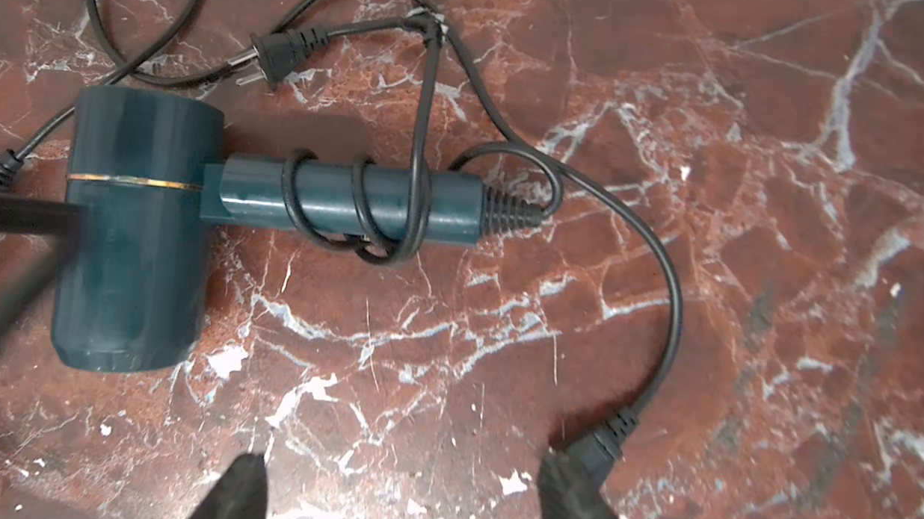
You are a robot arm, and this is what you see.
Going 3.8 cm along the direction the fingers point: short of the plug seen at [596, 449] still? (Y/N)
Y
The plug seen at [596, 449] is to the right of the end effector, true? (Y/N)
Y
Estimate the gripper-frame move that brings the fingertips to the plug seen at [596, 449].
8.9 cm right, 11.4 cm down and 9.4 cm forward
